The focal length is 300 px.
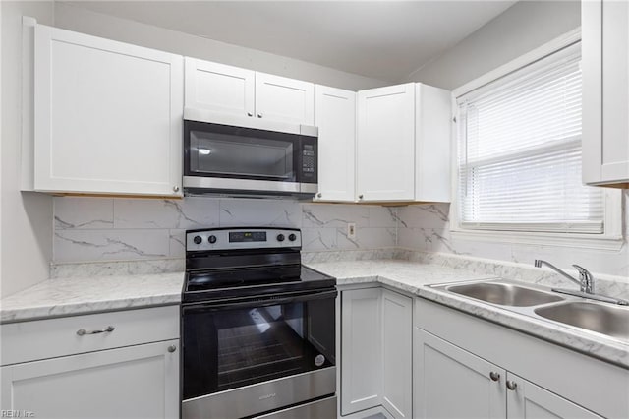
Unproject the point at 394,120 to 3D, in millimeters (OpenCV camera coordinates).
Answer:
(547, -608, 2039)

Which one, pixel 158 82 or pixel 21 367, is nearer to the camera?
pixel 21 367

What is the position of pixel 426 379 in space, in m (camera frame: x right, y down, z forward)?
(0.55, 0.83, 1.46)

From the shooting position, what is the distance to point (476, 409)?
119 centimetres

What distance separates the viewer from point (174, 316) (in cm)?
133

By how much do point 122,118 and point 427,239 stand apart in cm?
213

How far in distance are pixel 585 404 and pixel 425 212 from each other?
1.58 meters

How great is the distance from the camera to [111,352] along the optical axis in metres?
1.22

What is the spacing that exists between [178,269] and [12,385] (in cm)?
90

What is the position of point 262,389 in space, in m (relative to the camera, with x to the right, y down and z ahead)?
(-0.25, 0.88, 1.45)

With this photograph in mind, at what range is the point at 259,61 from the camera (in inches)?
87.4

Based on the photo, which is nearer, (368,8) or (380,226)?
(368,8)

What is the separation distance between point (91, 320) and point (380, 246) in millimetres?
1999

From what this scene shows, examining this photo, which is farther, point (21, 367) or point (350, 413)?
point (350, 413)

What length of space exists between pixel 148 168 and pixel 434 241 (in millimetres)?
1949

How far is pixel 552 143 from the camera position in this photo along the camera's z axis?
1.52 meters

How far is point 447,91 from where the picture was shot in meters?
2.10

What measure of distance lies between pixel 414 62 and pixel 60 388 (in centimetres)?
284

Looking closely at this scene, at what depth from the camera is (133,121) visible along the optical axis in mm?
1550

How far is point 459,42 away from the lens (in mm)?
2068

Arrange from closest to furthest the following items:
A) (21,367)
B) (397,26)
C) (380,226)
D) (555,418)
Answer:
1. (555,418)
2. (21,367)
3. (397,26)
4. (380,226)

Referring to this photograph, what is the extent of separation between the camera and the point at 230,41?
2.11m

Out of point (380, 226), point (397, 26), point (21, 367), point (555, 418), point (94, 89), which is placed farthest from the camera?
point (380, 226)
